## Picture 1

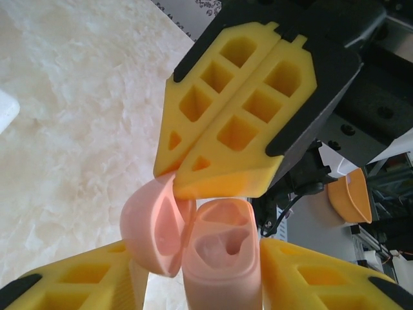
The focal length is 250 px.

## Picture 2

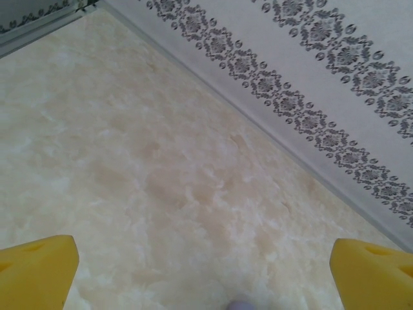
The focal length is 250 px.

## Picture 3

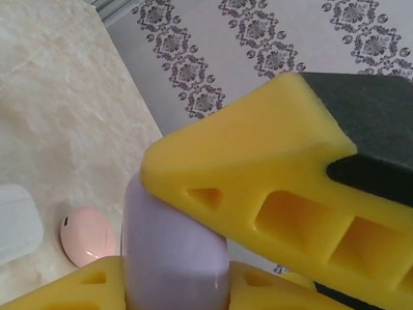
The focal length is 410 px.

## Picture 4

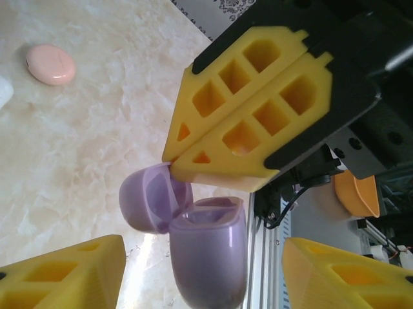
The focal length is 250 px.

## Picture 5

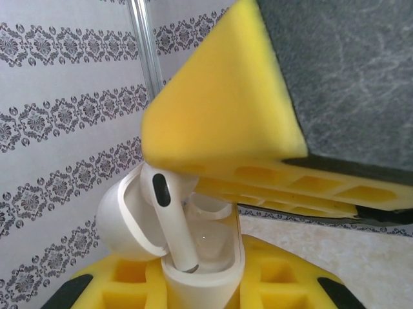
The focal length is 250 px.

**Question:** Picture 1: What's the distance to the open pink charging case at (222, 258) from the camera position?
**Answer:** 2.7 in from the camera.

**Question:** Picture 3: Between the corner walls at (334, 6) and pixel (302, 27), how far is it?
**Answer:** Approximately 2.2 in.

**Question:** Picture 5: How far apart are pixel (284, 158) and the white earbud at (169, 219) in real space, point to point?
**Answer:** About 1.2 in, straight-line.

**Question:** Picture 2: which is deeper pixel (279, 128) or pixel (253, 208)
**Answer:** Pixel (279, 128) is farther.

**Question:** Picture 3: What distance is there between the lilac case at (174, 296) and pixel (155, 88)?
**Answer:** approx 25.7 in

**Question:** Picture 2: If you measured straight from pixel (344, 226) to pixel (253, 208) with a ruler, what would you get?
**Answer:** Straight line: 9.5 in.

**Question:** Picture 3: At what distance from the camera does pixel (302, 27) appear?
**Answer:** Around 25.3 in.

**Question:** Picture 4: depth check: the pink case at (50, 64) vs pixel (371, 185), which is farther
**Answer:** The more distant is pixel (371, 185).

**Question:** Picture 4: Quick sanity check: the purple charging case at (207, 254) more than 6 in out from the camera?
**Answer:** No.

